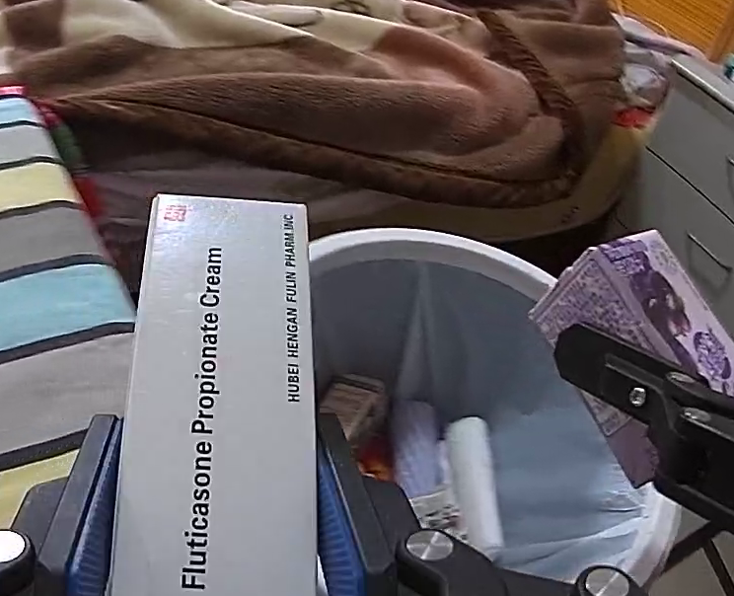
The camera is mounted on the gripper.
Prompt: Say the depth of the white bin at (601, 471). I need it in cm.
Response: 31.6 cm

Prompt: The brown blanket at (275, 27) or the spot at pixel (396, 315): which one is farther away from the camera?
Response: the brown blanket at (275, 27)

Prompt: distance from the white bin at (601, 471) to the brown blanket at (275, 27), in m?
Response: 0.612 m

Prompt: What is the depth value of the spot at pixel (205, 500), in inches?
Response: 3.8 in

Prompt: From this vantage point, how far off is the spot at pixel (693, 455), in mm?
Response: 116 mm

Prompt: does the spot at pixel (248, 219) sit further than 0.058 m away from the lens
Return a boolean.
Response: true

